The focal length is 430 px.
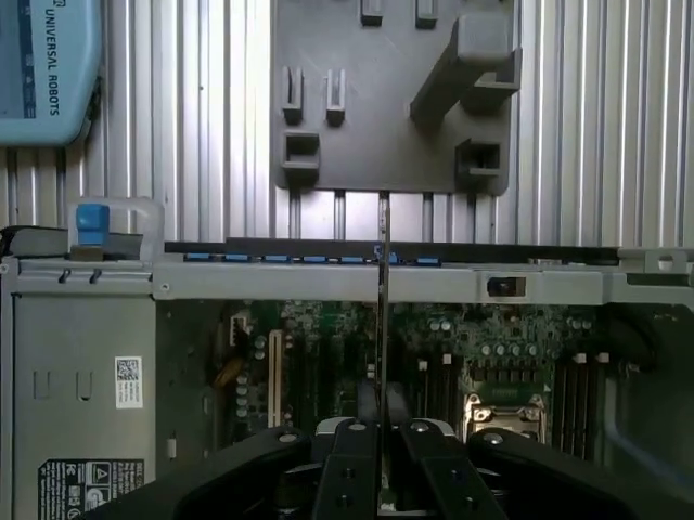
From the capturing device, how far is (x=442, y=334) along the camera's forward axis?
365 millimetres

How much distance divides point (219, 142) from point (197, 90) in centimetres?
4.8

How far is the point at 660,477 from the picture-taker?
31.2 cm

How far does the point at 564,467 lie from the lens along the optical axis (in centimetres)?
8.8

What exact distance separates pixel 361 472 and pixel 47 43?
391 millimetres

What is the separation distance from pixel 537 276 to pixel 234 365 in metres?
0.20

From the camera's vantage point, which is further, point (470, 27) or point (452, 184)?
point (452, 184)

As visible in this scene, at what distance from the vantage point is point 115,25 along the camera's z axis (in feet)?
1.18

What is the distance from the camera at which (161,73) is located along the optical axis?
1.192 ft

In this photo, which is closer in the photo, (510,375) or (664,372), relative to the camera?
(664,372)

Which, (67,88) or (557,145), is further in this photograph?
(557,145)

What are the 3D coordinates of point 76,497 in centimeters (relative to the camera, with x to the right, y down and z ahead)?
(-13.2, 11.4, 20.6)

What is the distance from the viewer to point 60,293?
7.92 inches

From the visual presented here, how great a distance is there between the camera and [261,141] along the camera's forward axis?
37.2cm

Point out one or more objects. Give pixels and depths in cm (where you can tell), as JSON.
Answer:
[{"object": "ram", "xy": [383, 314]}, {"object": "green motherboard", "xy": [434, 347], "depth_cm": 36.4}]

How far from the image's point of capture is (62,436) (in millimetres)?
204

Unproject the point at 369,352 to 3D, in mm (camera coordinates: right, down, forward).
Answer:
(19, 74, 362)

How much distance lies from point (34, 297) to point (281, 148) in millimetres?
196
